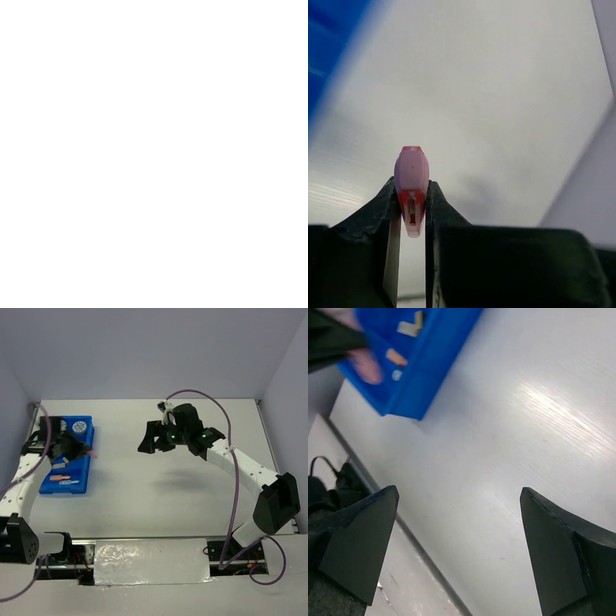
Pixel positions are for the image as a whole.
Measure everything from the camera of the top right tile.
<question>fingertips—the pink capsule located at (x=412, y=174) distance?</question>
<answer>about 5.0 cm</answer>
